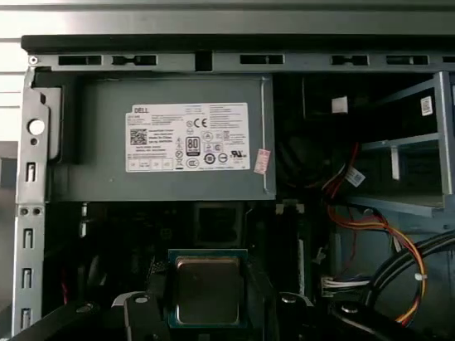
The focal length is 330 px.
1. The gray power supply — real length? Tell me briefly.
It's about 12.1 cm long.
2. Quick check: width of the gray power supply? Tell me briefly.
I'd say 7.9 cm.
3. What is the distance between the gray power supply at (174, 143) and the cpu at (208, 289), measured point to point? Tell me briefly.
That's roughly 9.1 cm.
